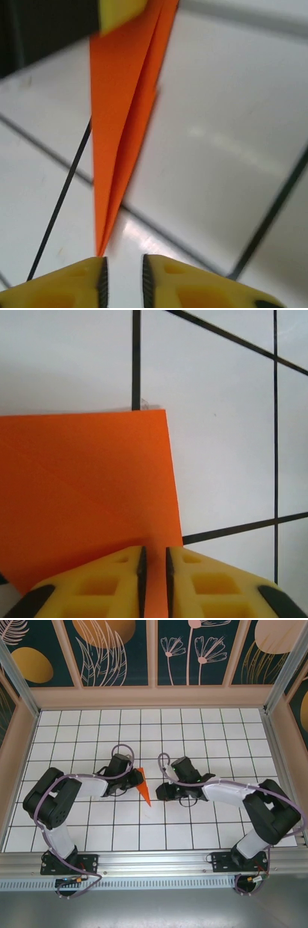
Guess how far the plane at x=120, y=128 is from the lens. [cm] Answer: Roughly 15.2 centimeters.
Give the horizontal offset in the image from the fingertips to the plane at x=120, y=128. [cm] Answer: 0.2 centimeters left.
